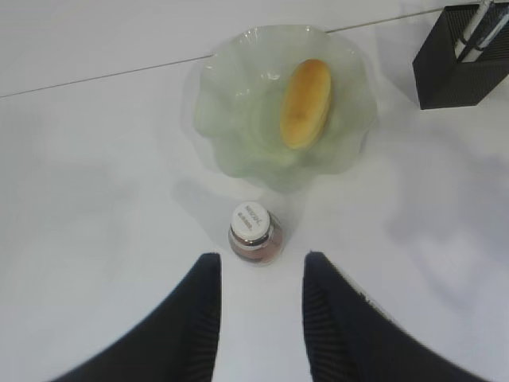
1. To center the gripper on the pen holder near x=448, y=83, go left or right?
Right, no doubt.
2. how much further forward from fingertips to the pen holder near x=448, y=83
[mm]
Close to 358 millimeters.
